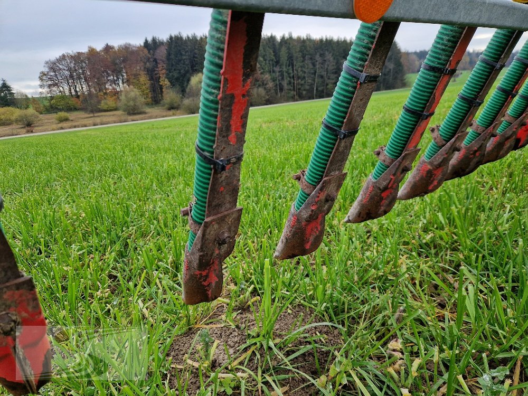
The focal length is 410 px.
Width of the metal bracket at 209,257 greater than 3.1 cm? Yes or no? yes
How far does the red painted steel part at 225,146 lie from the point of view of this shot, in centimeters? ~67.1 cm
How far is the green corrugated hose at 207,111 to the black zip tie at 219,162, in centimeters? ~8.5 cm
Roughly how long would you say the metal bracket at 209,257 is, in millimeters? ~192 mm
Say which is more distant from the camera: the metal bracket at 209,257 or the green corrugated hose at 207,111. the metal bracket
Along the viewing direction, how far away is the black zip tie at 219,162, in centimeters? ~67.9 cm
